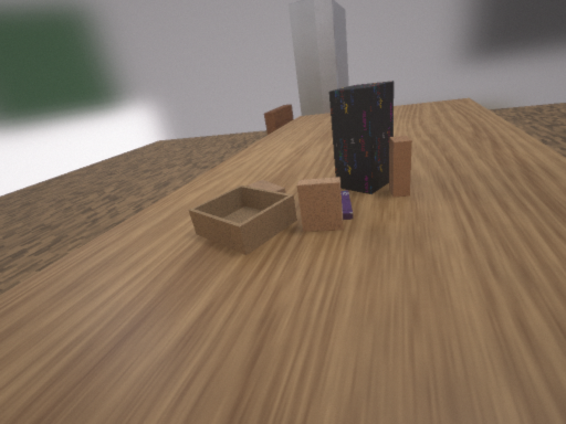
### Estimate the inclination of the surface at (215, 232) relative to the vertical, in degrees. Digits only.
0

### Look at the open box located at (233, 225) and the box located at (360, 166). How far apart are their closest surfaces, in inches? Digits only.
5

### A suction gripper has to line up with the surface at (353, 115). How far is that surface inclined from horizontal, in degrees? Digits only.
90

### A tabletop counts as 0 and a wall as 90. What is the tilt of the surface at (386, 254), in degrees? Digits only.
0

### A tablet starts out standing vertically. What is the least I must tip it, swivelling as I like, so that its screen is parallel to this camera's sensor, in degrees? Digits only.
25

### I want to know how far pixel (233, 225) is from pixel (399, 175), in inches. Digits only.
9

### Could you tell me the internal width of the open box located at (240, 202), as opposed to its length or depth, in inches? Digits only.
3

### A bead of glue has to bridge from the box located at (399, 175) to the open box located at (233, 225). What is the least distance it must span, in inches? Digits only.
6

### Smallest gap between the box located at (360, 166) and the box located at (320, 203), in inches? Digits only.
4

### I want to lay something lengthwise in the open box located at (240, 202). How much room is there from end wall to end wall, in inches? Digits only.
4

